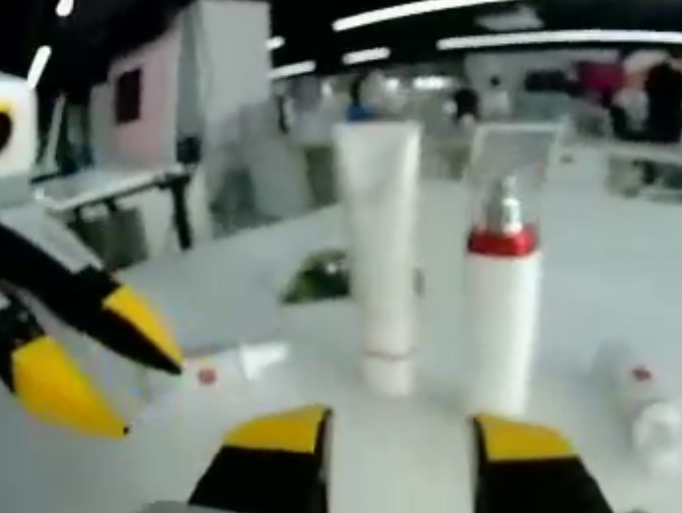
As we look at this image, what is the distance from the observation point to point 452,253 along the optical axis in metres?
0.572

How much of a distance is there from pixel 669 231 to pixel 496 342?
1.867 ft

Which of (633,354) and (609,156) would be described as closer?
(633,354)

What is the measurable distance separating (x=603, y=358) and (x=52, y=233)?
0.385 meters

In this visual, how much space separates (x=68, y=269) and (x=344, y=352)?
0.238 m

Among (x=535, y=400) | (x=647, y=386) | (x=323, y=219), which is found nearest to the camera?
(x=647, y=386)

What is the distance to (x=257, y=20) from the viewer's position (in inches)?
144.41

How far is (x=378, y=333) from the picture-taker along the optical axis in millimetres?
285

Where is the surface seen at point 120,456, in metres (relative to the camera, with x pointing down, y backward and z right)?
(0.137, -0.238, -0.154)

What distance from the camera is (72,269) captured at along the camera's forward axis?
17.7cm

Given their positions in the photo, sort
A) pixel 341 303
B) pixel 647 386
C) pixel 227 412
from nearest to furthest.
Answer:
pixel 647 386, pixel 227 412, pixel 341 303

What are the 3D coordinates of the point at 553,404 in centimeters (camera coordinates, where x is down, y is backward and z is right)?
(10.5, -25.1, 14.1)

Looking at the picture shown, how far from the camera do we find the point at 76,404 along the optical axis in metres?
0.123

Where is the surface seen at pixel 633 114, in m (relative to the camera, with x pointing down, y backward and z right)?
(-1.076, -2.553, 2.228)

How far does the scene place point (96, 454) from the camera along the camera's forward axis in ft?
0.775

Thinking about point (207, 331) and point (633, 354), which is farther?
point (207, 331)

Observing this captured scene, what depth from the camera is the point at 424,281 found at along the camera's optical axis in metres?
0.486

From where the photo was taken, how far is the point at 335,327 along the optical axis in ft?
1.318

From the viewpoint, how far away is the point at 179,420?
27.9 cm

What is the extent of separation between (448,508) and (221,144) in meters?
3.941

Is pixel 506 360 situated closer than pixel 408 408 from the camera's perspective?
Yes

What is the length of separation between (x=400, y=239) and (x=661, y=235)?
55.4 cm

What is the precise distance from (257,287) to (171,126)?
37.8 centimetres
